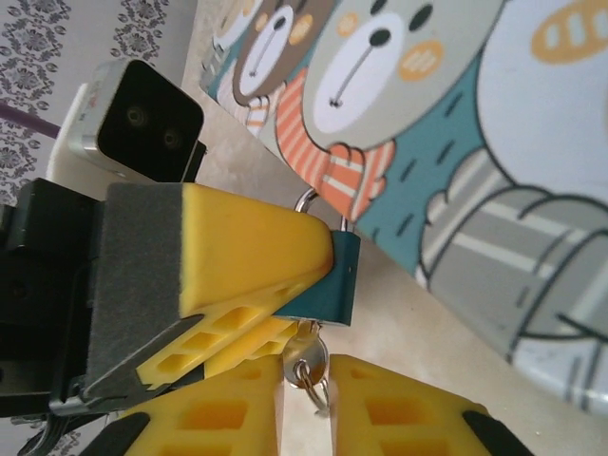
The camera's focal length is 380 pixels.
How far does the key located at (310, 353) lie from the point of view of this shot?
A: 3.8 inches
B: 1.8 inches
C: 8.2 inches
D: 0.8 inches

A

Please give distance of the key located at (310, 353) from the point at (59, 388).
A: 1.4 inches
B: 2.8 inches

B

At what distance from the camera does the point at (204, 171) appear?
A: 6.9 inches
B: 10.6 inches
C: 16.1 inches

C

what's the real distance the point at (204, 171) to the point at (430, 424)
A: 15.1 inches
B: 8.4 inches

A

